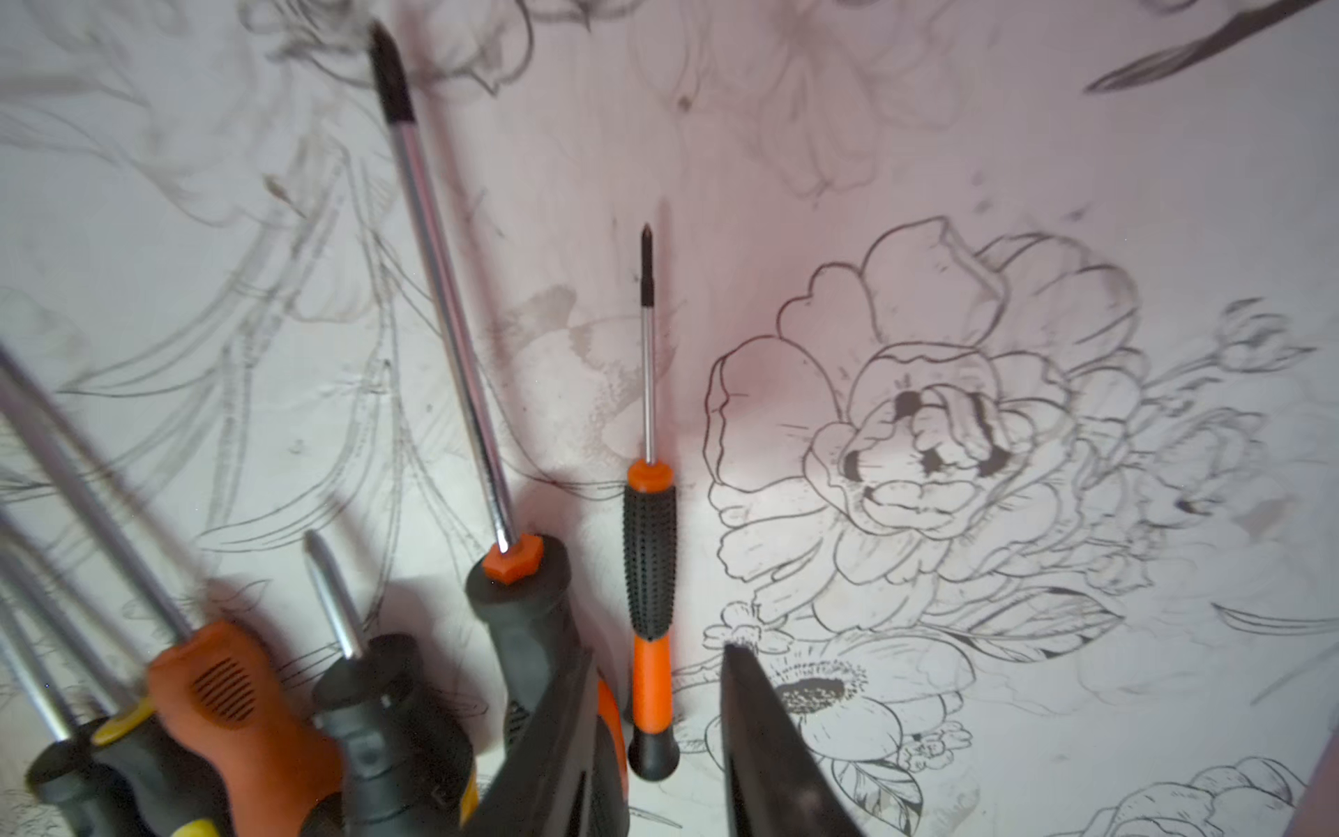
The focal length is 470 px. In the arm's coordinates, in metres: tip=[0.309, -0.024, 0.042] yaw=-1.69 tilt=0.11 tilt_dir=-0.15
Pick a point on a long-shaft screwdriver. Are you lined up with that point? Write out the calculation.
Long-shaft screwdriver: at (648, 492)
Going straight down, the gripper lands at: (661, 591)
Offset right in the picture ~ -0.003 m
Offset up in the picture ~ 0.026 m
Picture right, in the arm's axes = (cos(yaw), sin(yaw)) = (cos(-1.69), sin(-1.69)) = (-0.119, -0.993)
Picture up, in the arm's axes = (-sin(yaw), cos(yaw)) = (0.993, -0.119)
Move = offset right * picture right + offset up * picture up = -0.003 * (-0.119, -0.993) + 0.026 * (0.993, -0.119) = (0.026, 0.000) m
Target = tip + move = (0.309, -0.024) + (0.026, 0.000) = (0.335, -0.024) m
Distance to move = sqrt(0.026**2 + 0.000**2) = 0.026 m
Lined up (within 0.02 m)? 0.026 >= 0.02, so no
